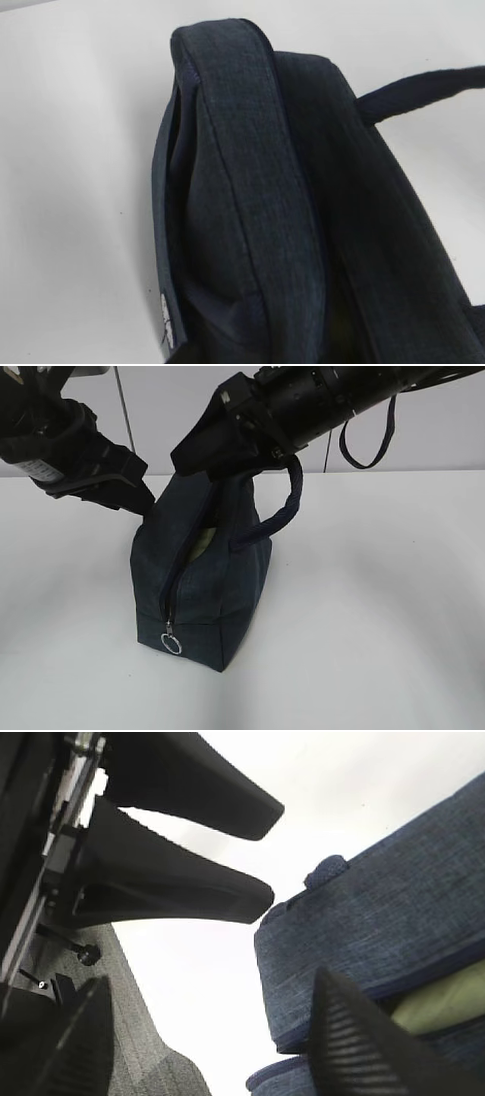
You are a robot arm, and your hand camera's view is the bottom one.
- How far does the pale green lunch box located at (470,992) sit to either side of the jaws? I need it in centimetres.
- 9.3 cm to the right.
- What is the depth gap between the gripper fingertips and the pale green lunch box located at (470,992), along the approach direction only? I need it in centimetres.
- 5.0 cm.
